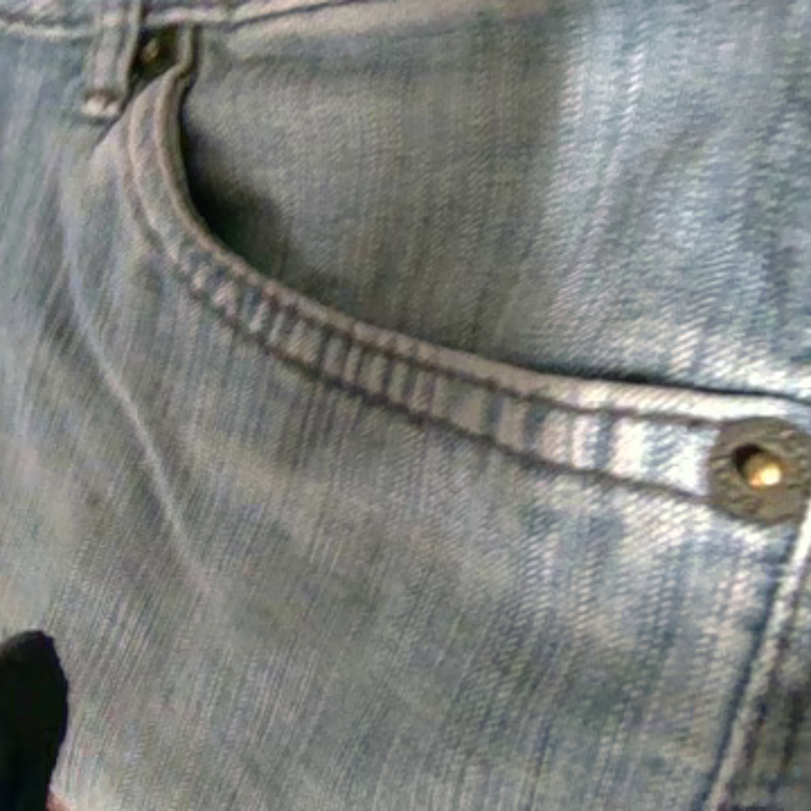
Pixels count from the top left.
(1) What's the image-vertical offset of the light jeans @ 359,451 from the gripper's line in the wrist camera? Measure in cm. Answer in JSON. Positive means up.
Solution: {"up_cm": 2.3}
(2) What's the remaining forward stroke to the light jeans @ 359,451? Measure in cm. Answer in JSON.
Solution: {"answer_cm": 1.7}
(3) How far must I translate sideways so my jaws align with the light jeans @ 359,451? Measure in cm. Answer in JSON. Positive means left.
Solution: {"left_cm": 0.5}
